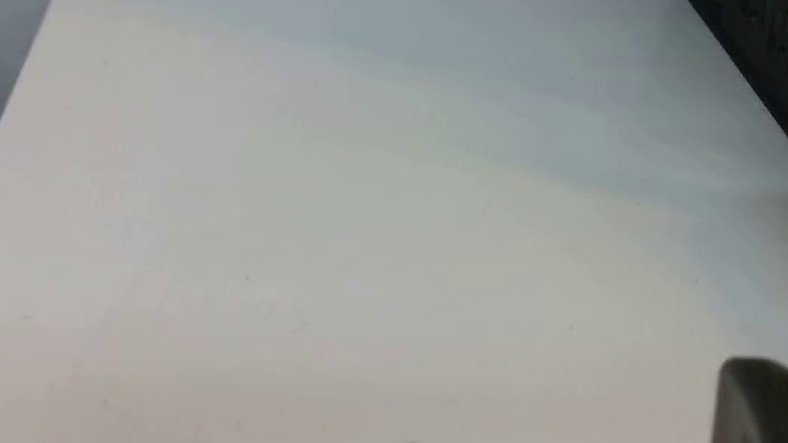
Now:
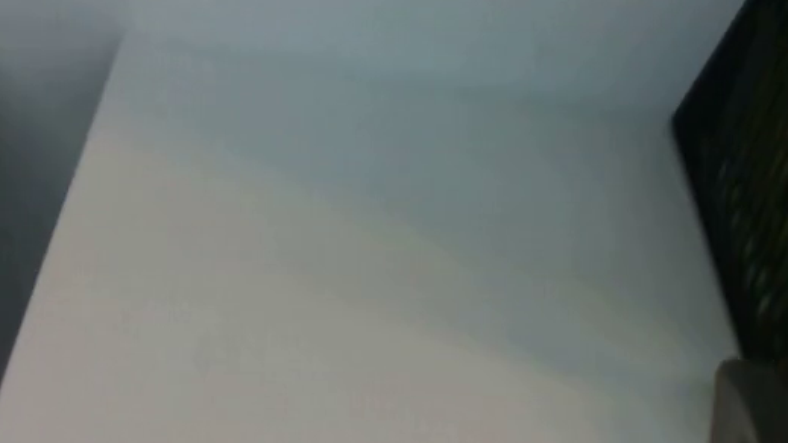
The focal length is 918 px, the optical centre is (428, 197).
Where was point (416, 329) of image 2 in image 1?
[440, 139]
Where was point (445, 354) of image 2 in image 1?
[478, 156]
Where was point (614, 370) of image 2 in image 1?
[670, 164]
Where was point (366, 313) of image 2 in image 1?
[380, 128]
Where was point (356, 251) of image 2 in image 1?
[357, 82]
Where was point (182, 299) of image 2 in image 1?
[165, 120]
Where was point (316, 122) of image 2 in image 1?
out of view
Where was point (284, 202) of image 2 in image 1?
[269, 48]
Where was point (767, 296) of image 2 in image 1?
out of view
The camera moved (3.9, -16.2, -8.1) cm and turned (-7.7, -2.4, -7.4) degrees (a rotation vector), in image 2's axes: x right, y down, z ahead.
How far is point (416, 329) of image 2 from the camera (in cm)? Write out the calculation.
Match in image 1: (440, 139)
Lens distortion: small
Corrected for the turn = (440, 139) rotated by (7.7, 2.4, 7.4) degrees = (495, 18)
Shift in y = 18 − 329 = -311 px
Pixels from centre = 18 − 197 = -179 px
Depth = (focal length × move down − pixels from centre × move ahead) / shift = (918 × (-16.2) − (-179) × (-8.1)) / (-311) = (-14871.6 − 1449.9) / (-311) = -16321.5 / (-311) = 52.5 cm
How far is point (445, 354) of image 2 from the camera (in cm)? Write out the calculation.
Match in image 1: (478, 156)
Lens distortion: small
Corrected for the turn = (478, 156) rotated by (7.7, 2.4, 7.4) degrees = (531, 40)
Shift in y = 40 − 354 = -314 px
Pixels from centre = 40 − 197 = -157 px
Depth = (focal length × move down − pixels from centre × move ahead) / shift = (918 × (-16.2) − (-157) × (-8.1)) / (-314) = (-14871.6 − 1271.7) / (-314) = -16143.3 / (-314) = 51.4 cm
